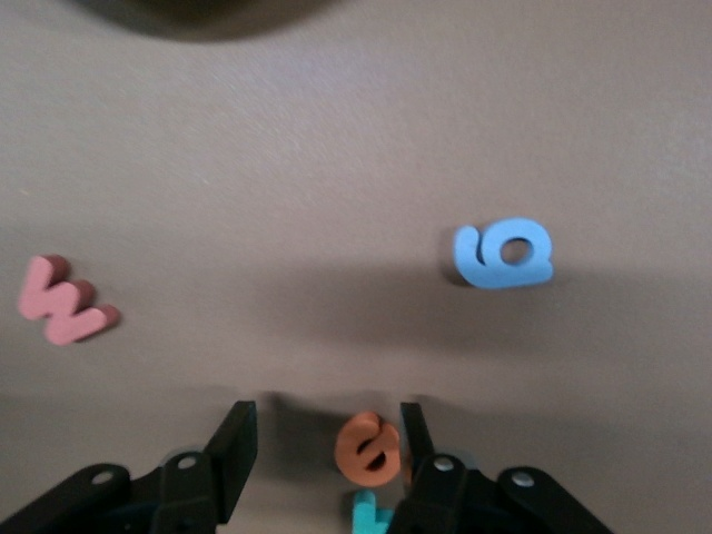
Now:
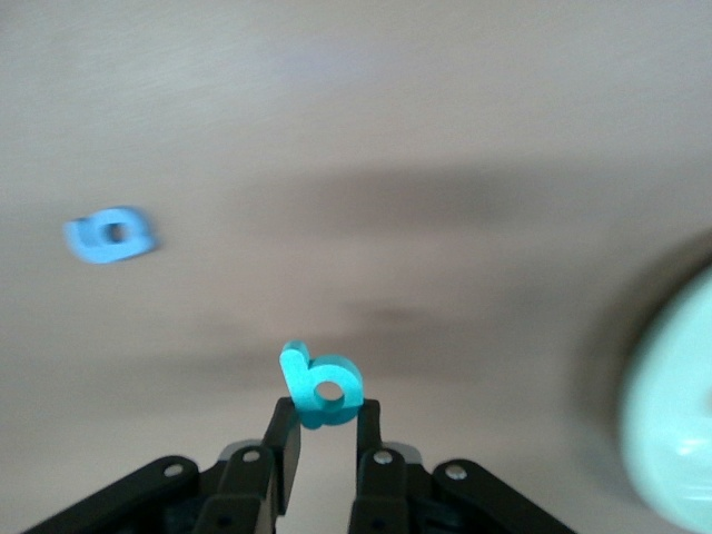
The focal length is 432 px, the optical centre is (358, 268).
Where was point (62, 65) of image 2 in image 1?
[504, 38]
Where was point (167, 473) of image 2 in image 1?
on the gripper
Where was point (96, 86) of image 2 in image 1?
[535, 68]
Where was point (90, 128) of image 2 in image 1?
[510, 117]
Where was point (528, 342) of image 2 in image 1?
out of view
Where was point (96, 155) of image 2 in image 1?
[505, 150]
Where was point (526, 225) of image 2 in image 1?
out of view
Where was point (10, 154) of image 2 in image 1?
[401, 133]
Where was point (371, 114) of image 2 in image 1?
out of view
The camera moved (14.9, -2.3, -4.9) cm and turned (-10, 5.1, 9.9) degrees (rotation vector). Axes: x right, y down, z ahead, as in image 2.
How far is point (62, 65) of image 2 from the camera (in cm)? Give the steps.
Same point in image 1: (504, 38)
Lens distortion: small
Without the rotation = (504, 38) rotated by (10, -5.1, -9.9) degrees = (425, -84)
Disparity in x = 425 - 62 = 363 px
Pixels from centre = 425 - 358 = 67 px
Depth = (focal length * move right - pixels from centre * move ahead) / disparity = (432 * 14.9 - 67 * (-4.9)) / 363 = (6436.8 - (-328.3)) / 363 = 6765.1 / 363 = 18.6 cm
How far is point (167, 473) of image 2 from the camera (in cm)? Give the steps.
Same point in image 1: it moves with the camera, so can't triangulate
Estimated depth ~ 10.7 cm
